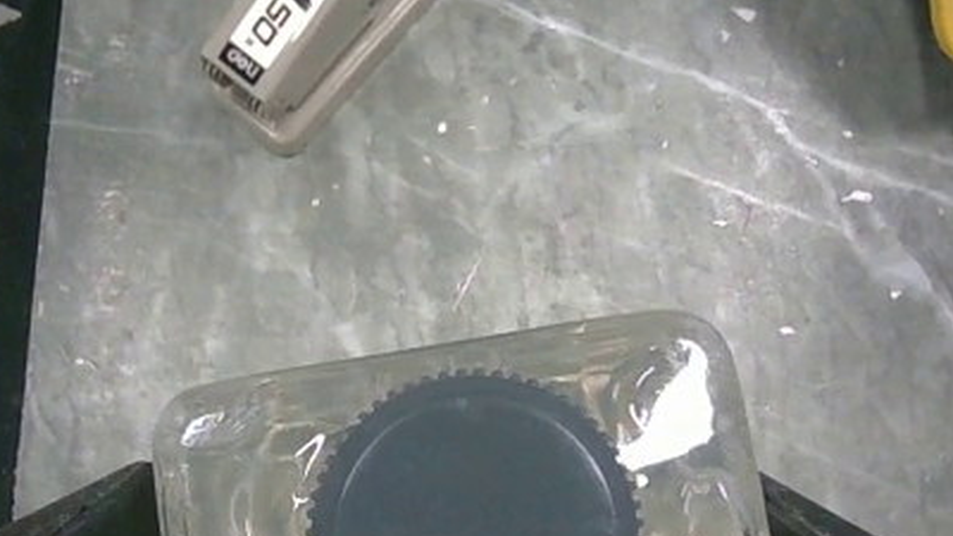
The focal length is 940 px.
[request] I need to know whether the black cap at <472, 534> is less than 0.03m from the hand's fingertips.
[reply] no
